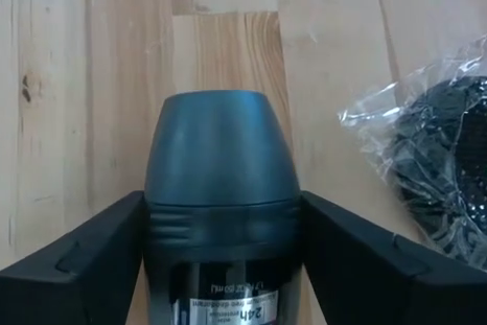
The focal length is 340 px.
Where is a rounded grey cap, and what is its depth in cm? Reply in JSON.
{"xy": [221, 164], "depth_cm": 8.6}
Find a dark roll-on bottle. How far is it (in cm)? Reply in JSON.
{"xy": [224, 200], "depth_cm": 8.4}
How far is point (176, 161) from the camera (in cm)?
8.9
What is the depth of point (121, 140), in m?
0.128
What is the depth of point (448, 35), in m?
0.140
